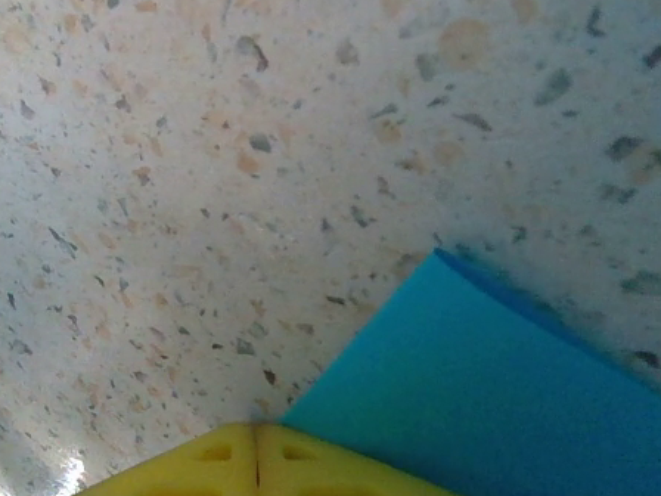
Compute the distance from the fingertips to the blue paper at 515,394.
4.4 centimeters
